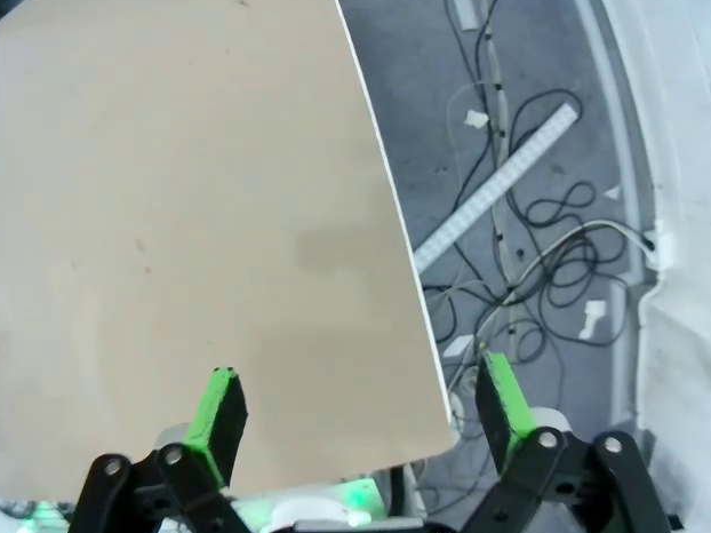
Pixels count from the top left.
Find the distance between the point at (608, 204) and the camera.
~50.5 in

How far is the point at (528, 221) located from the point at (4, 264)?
~53.6 in

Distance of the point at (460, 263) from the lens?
~52.0 in

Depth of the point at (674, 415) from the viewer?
~44.9 in

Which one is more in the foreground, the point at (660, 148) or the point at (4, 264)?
the point at (4, 264)

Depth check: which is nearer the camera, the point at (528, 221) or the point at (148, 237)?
the point at (148, 237)

